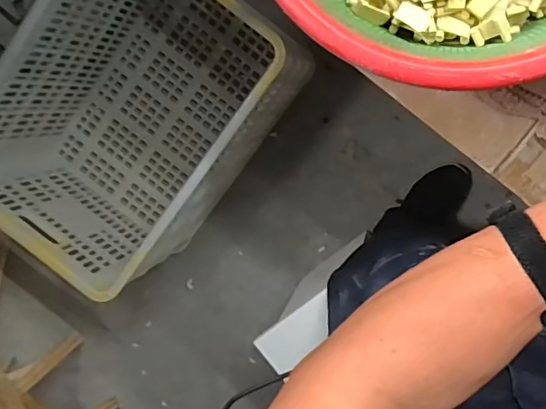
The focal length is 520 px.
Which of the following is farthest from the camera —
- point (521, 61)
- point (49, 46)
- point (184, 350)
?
point (184, 350)

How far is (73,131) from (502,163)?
104.6 centimetres

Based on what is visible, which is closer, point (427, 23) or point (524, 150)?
point (427, 23)

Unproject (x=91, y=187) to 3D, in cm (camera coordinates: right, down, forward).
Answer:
(-41.4, -4.3, 131.3)

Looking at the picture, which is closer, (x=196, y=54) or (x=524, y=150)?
(x=524, y=150)

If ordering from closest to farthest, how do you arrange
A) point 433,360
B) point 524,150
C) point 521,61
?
1. point 433,360
2. point 521,61
3. point 524,150

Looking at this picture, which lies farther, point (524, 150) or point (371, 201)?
point (371, 201)

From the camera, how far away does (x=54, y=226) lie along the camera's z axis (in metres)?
1.14

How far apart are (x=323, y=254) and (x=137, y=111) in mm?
554

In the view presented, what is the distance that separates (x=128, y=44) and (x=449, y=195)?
2.653ft

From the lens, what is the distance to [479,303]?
0.933 feet

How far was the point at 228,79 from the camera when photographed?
1220 mm

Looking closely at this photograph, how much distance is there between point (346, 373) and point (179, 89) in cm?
106.8

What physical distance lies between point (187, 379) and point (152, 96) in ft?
2.44

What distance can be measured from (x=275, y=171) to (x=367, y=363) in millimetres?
970

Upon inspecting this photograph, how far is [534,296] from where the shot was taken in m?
0.28

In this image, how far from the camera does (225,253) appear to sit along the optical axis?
1.34 metres

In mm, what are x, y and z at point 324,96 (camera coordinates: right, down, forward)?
(121, -249, 1176)

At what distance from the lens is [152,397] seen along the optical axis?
1497 millimetres

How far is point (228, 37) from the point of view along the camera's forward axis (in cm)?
120.0

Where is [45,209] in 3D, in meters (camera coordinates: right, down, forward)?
(-0.457, 0.006, 1.175)

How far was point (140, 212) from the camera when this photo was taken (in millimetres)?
1330

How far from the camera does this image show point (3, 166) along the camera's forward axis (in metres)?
1.13
